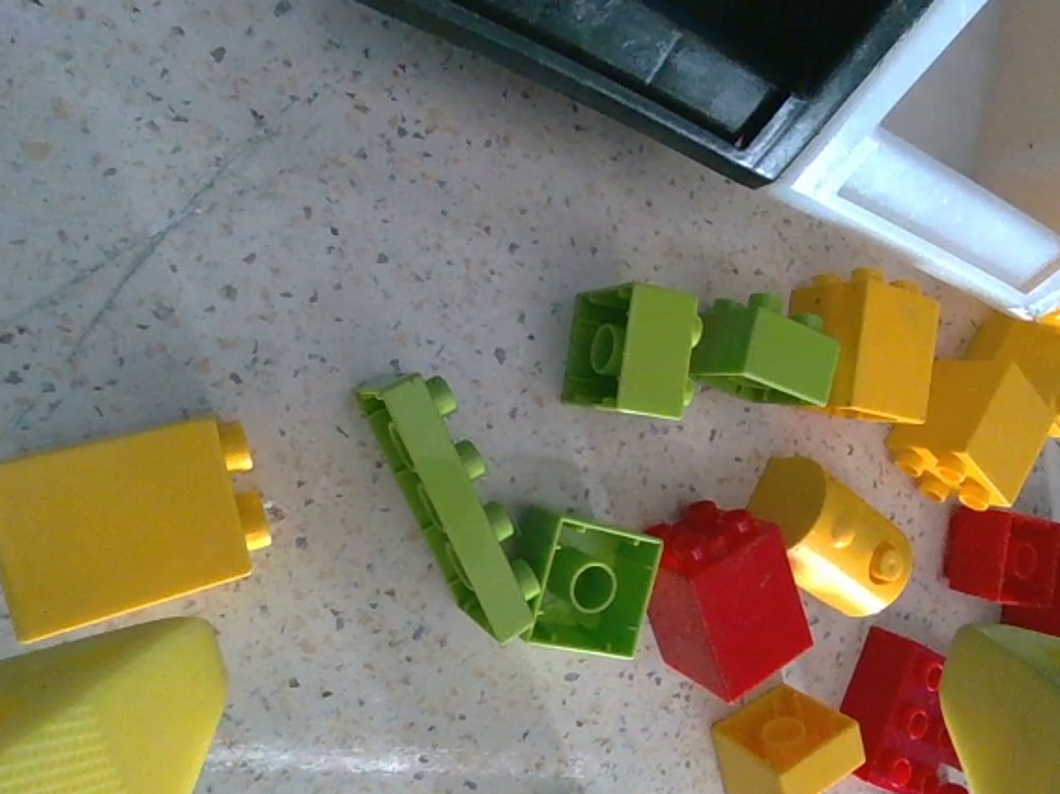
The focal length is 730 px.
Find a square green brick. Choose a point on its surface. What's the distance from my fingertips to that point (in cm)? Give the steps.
Where the fingertips would meet: pixel (579, 658), depth ≈ 9.3 cm
Square green brick: pixel (634, 331), depth ≈ 17.5 cm
Forward = object depth - fingertip depth = 17.5 - 9.3 = 8.2 cm
Right of the fingertips ≈ 1.4 cm
Down from the fingertips ≈ -4.9 cm
Distance = sqrt(forward^2 + right^2 + down^2) = sqrt(8.2^2 + 1.4^2 + (-4.9)^2) = 9.7 cm
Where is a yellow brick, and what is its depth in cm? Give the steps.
Position in the image: (107, 527)
Opposite edges: (103, 442), (149, 603)
Apparent span = sqrt((149 - 103)^2 + (603 - 442)^2) = 167 px
True span ≈ 3.0 cm
Distance from the camera = focal length * true span / apparent span = 730 * 3.0 / 167 = 13.1 cm
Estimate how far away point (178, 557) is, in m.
0.13
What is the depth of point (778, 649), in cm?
19.6
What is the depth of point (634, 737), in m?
0.21
